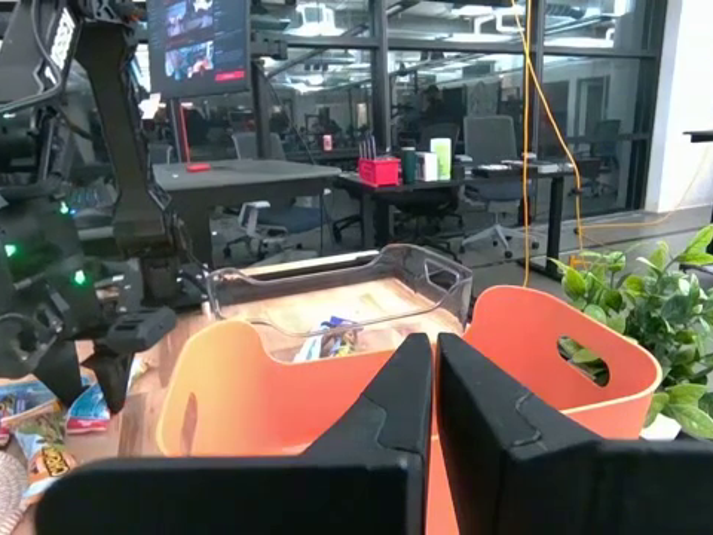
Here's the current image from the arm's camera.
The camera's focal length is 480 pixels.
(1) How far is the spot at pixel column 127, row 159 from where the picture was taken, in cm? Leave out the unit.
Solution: 62.4
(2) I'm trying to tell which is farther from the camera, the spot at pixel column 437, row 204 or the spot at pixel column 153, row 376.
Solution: spot at pixel column 437, row 204
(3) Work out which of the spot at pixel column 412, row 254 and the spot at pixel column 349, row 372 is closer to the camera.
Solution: spot at pixel column 349, row 372
